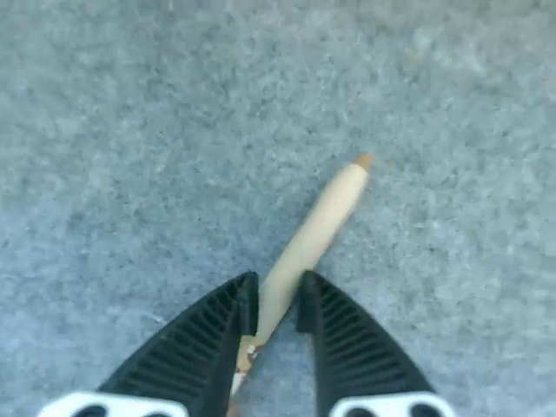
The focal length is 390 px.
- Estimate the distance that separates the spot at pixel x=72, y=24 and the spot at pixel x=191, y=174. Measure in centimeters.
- 8.2 cm
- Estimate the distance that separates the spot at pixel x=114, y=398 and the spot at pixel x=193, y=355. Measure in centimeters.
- 2.0 cm
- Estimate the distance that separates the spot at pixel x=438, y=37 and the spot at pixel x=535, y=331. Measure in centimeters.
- 10.0 cm
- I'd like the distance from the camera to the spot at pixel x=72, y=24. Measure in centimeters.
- 15.7 cm
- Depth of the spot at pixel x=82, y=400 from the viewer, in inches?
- 2.8 in
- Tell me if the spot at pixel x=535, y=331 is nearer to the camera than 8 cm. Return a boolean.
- false
